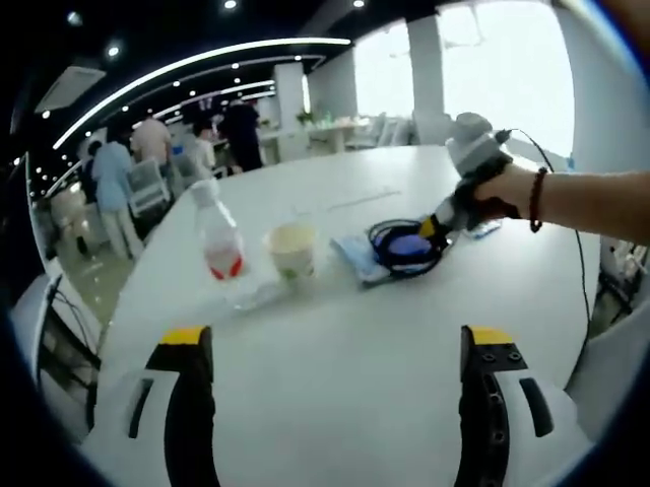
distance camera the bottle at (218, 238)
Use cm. 20.3 centimetres
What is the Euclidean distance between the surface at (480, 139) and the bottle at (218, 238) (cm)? 30.5 centimetres
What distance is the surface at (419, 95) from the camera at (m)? 2.427 metres
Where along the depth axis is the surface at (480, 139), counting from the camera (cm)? 18.0 centimetres
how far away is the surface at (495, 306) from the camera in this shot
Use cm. 22.1 centimetres
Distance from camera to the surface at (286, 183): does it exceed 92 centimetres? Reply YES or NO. NO
